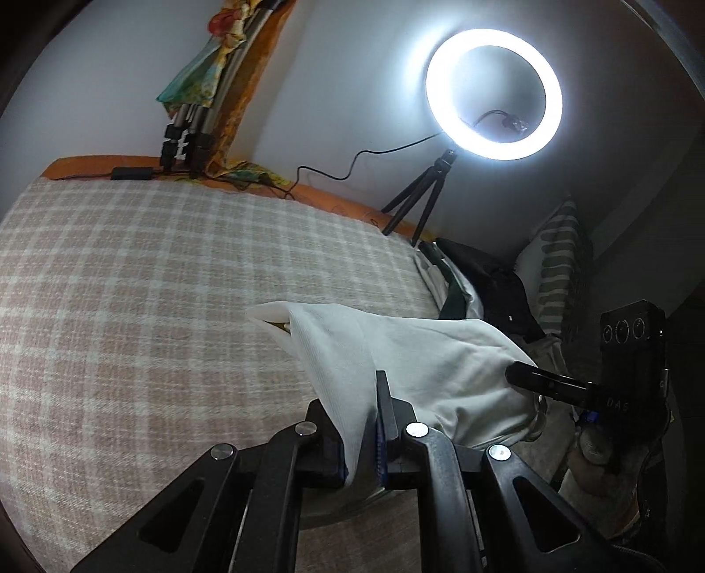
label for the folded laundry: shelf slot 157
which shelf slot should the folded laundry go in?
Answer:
slot 157
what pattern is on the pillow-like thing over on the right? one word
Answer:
striped
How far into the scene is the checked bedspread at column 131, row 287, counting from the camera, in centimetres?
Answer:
19 cm
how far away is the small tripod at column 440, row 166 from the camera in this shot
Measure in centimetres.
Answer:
44 cm
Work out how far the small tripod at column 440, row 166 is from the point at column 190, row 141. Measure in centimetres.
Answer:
42 cm
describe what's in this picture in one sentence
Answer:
black grippers are working with a piece of pale cloth over a checked surface, with a lit ring light near the wall.
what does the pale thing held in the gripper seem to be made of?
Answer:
soft fabric
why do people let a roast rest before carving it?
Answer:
resting helps the meat hold onto its juices when it's cut.
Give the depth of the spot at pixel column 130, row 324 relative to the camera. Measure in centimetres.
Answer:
17 cm
